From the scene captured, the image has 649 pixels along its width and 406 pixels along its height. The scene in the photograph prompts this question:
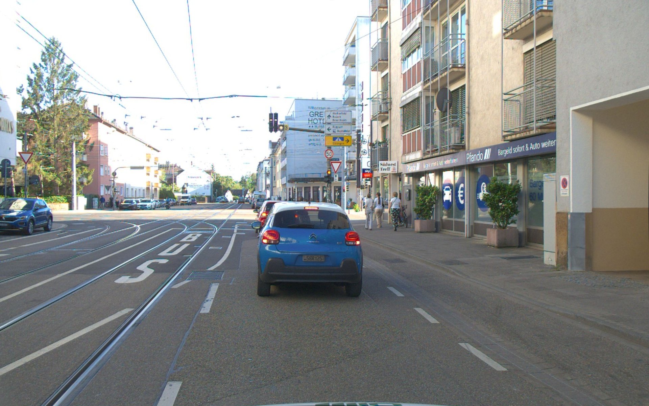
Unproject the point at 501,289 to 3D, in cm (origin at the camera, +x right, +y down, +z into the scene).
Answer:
(297, 147, 944)

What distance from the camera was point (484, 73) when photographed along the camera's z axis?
18232 millimetres

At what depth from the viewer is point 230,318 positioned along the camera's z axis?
7.13m

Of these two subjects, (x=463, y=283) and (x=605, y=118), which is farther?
(x=605, y=118)

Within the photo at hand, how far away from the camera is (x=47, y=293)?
8952mm

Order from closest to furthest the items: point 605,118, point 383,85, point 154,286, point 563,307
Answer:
point 563,307, point 154,286, point 605,118, point 383,85

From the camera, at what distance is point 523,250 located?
14882 millimetres

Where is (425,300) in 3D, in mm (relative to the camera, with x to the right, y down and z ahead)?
(1529, 1533, 8749)

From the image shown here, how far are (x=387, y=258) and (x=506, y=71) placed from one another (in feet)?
22.4

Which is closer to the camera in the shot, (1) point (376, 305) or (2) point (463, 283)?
(1) point (376, 305)

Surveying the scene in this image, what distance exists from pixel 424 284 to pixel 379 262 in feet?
12.0

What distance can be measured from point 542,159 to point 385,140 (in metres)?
16.8

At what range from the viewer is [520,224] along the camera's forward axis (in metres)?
15.9

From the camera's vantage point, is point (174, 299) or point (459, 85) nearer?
point (174, 299)

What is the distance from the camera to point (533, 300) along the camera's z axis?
8.34m

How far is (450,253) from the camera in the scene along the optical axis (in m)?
14.6

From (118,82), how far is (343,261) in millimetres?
40652

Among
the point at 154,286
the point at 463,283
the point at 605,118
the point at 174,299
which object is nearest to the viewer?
the point at 174,299

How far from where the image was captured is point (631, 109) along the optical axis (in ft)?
36.3

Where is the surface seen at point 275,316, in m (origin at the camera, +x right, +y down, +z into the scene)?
(-0.74, 1.52, 7.48)

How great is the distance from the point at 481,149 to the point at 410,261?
519 cm

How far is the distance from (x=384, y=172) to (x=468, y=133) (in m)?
9.66

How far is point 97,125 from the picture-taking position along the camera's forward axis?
77.1 m
